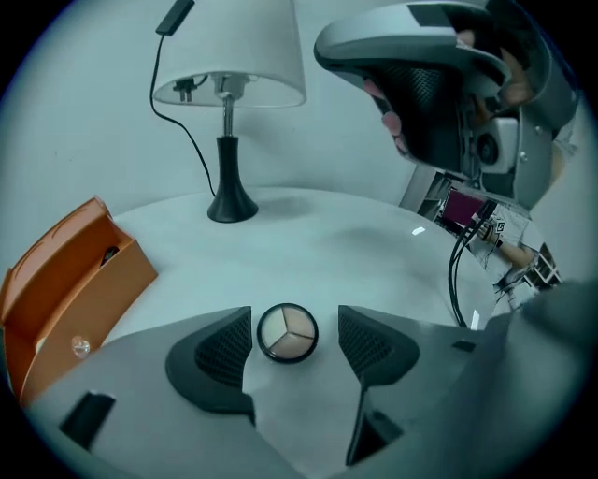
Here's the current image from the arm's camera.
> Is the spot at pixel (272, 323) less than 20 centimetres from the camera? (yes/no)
Yes
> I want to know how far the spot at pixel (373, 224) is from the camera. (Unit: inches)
11.6 inches
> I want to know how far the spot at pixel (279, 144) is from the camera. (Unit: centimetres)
32.5 centimetres
